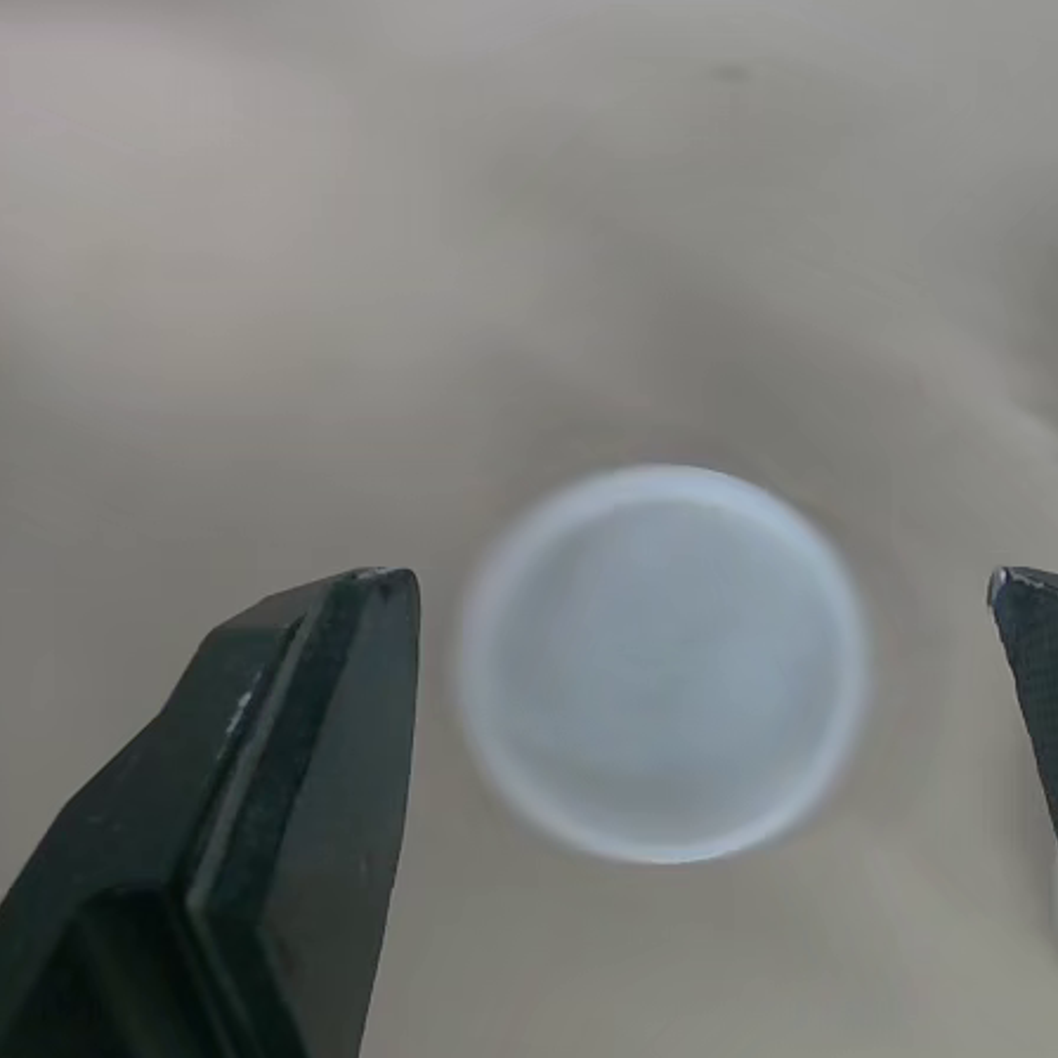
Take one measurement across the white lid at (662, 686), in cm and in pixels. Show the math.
Physical size ≈ 6.3 cm
Endpoints: (662, 468), (662, 863)
Size in the image = 863 - 468 = 395 px
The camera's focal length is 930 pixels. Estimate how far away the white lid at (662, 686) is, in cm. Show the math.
Depth = focal length · physical size / size in the image = 930 · 6.3 / 395 = 14.8 cm
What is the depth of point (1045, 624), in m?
0.091
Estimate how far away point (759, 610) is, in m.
0.145
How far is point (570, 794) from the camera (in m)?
0.135
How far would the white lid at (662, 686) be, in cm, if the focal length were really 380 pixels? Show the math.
Depth = focal length · physical size / size in the image = 380 · 6.3 / 395 = 6.1 cm
